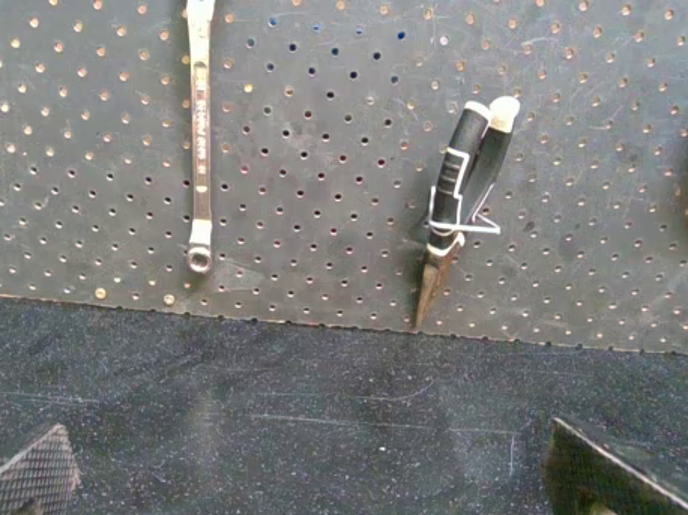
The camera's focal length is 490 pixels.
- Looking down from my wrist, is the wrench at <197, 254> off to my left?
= yes
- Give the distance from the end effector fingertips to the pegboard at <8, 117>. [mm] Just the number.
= 320
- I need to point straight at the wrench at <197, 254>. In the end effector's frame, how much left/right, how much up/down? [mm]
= left: 81; down: 72
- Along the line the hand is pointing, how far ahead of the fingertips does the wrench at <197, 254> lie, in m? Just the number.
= 0.253
